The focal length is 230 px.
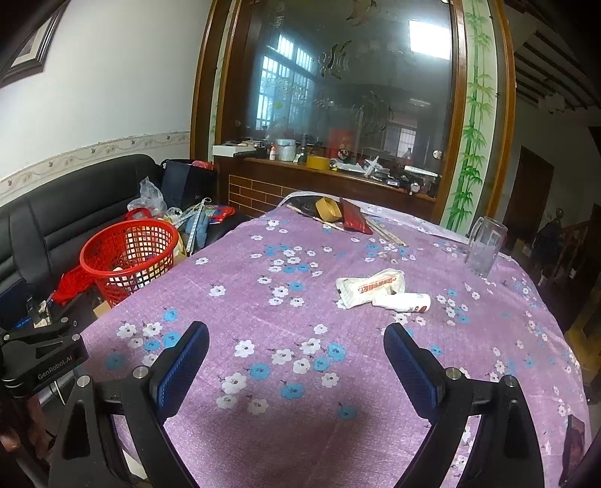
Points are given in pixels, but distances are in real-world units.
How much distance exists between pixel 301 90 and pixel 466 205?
1.046 m

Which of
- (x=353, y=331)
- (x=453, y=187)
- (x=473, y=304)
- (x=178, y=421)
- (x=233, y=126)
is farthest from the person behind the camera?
(x=233, y=126)

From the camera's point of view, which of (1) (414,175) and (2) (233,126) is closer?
(1) (414,175)

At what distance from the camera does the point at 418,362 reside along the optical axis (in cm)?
7.4

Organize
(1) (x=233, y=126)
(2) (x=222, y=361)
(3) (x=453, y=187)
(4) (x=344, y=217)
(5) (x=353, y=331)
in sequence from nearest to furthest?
(2) (x=222, y=361) → (5) (x=353, y=331) → (4) (x=344, y=217) → (3) (x=453, y=187) → (1) (x=233, y=126)

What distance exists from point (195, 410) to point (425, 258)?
56.3 cm

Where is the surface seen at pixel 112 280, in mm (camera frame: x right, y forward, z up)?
(-297, 283, -33)

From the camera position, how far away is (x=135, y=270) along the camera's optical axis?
291 mm

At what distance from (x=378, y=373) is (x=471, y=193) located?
3.522 feet

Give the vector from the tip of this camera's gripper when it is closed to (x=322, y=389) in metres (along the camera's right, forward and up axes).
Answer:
(0.027, 0.085, -0.100)

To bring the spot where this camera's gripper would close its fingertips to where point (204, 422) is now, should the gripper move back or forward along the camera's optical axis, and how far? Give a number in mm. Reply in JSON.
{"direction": "forward", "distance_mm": 33}

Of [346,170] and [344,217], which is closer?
[344,217]

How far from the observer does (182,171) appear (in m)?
1.069

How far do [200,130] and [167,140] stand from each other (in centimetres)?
29.2

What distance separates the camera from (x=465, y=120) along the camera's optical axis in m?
0.709

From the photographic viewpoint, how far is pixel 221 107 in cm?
109.8

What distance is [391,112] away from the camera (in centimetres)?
86.7

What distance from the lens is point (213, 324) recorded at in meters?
0.275

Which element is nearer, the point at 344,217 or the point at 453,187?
the point at 344,217

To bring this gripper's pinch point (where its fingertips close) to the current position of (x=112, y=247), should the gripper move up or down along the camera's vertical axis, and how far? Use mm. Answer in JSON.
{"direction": "up", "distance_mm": 63}

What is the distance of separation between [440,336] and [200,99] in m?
1.689

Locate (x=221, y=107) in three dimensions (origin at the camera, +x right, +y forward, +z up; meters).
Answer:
(-0.442, 1.096, 0.904)

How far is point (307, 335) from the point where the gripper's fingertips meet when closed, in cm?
16.2

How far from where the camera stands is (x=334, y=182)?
96.1 cm

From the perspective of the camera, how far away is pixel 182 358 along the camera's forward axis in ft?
0.247

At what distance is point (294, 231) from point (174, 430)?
46.8cm

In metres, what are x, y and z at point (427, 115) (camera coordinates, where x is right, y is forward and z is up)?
(0.610, 0.791, 0.674)
